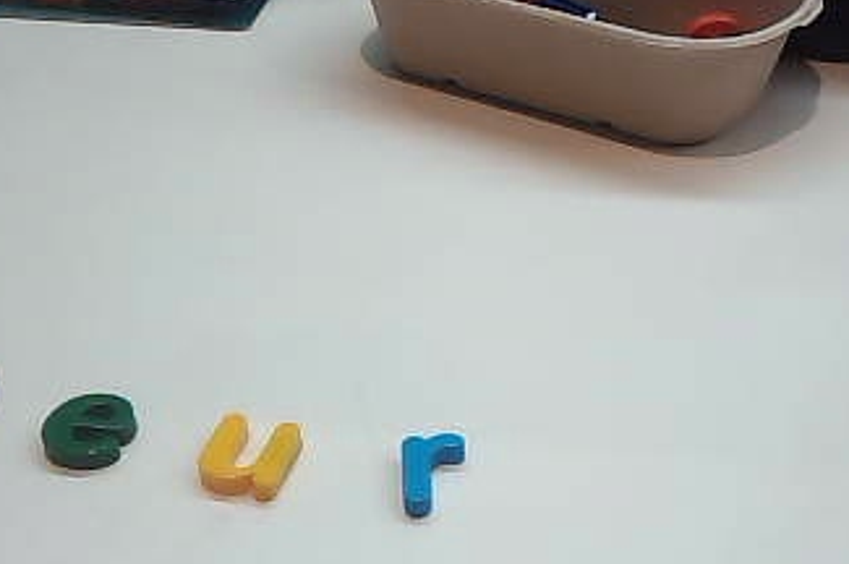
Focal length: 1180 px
[request] What gripper opening do I need for the letters? Use inches. Just the number.
[reply] 0.9
[request] What's the camera's distance to the letters? Use inches. Just the number.
[reply] 12.2
